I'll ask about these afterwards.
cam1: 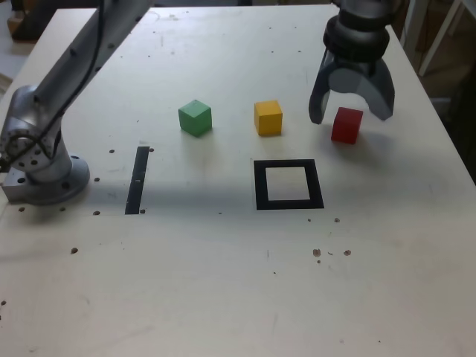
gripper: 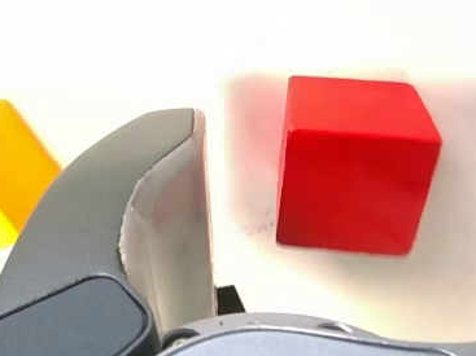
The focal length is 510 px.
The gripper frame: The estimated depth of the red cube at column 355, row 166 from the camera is 0.138 m.
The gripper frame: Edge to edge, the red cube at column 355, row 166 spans 0.041 m.
